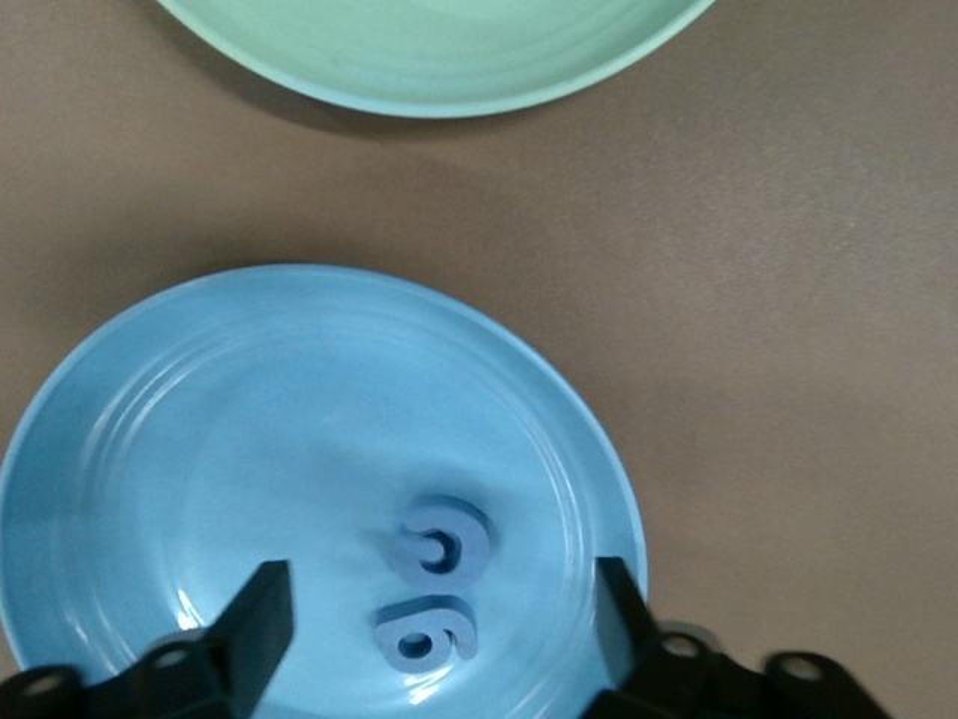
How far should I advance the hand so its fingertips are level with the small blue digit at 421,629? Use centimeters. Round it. Looks like 3 centimeters.
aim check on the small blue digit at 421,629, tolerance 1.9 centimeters no
